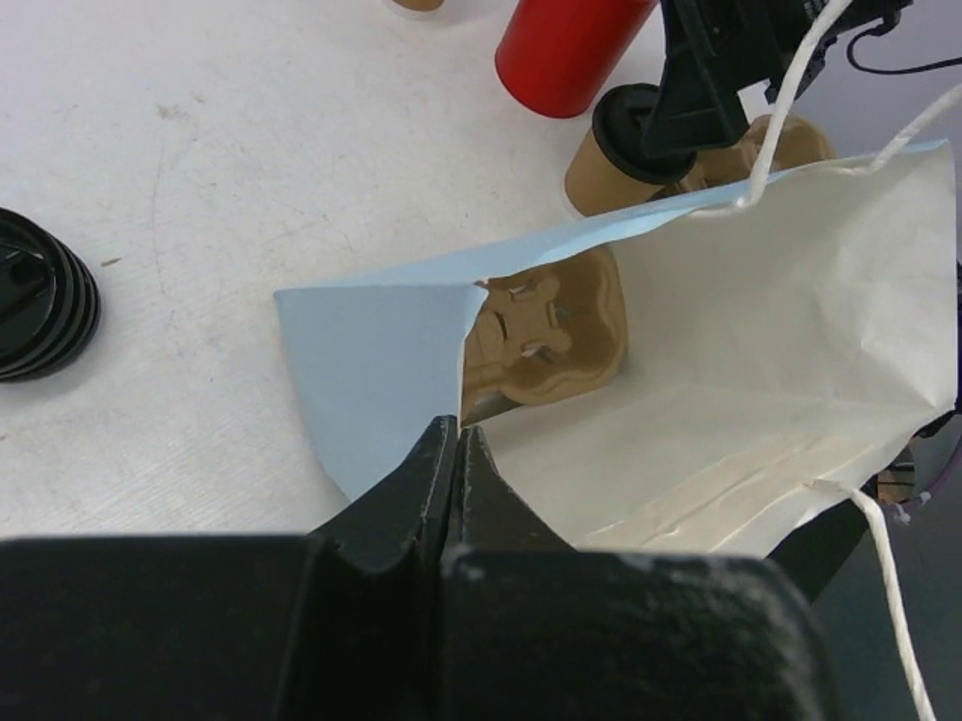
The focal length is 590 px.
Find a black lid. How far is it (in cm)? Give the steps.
Location: (623, 111)
Opposite edges: (612, 88), (666, 184)
Size in the image = sqrt((666 - 612)^2 + (184 - 88)^2) = 110 px
Actual size ≈ 8.6 cm
Depth = focal length * actual size / size in the image = 590 * 8.6 / 110 = 46.1 cm
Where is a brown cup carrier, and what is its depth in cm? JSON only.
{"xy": [546, 341], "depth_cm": 38.3}
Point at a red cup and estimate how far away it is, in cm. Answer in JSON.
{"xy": [559, 48], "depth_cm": 49.5}
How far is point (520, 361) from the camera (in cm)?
37.5
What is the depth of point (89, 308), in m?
0.34
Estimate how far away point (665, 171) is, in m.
0.44
